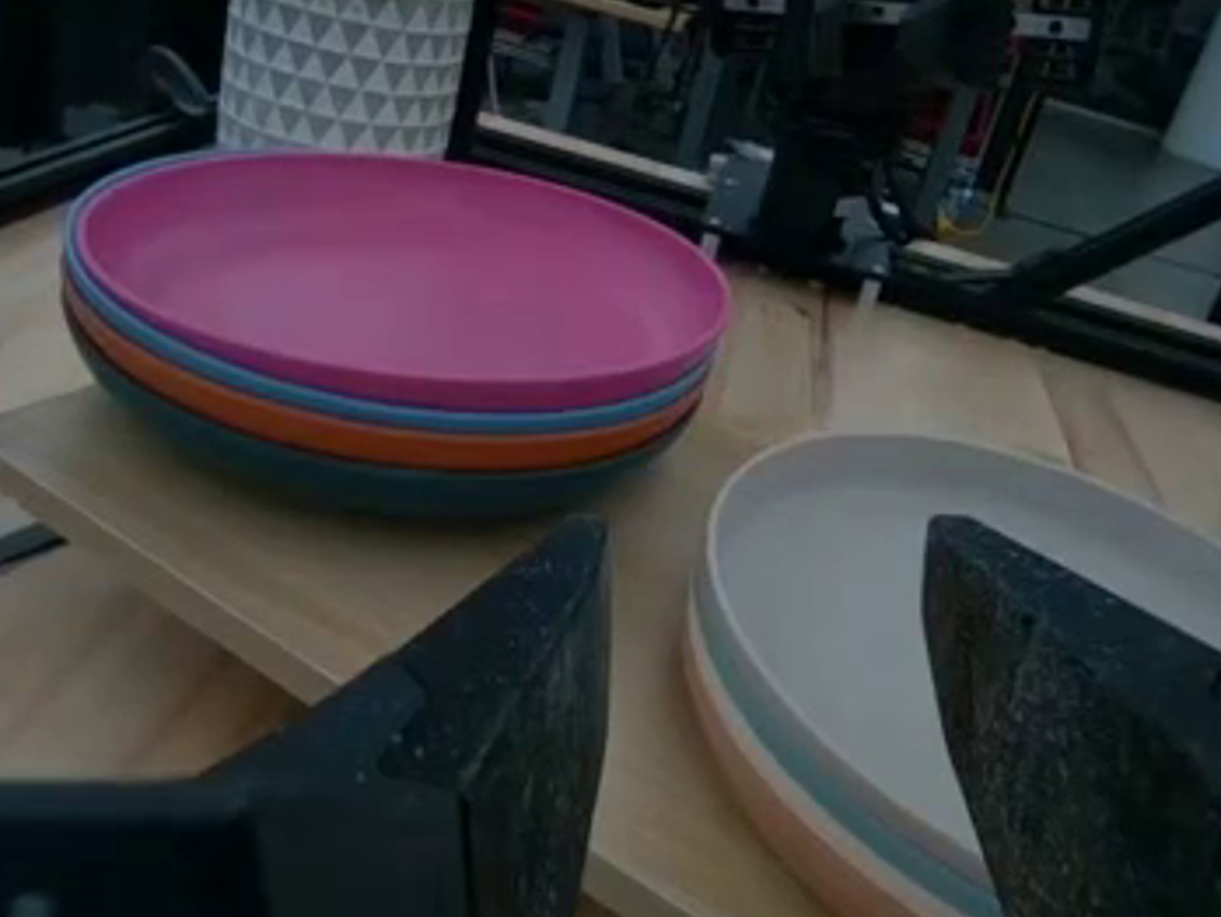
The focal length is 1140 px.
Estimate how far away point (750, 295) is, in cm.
68.8
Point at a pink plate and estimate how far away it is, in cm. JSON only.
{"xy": [446, 285], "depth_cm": 38.4}
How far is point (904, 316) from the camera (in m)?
0.733
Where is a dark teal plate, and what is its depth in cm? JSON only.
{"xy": [362, 488], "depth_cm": 28.1}
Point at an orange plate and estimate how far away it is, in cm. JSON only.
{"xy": [453, 453], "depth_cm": 27.6}
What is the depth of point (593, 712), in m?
0.092
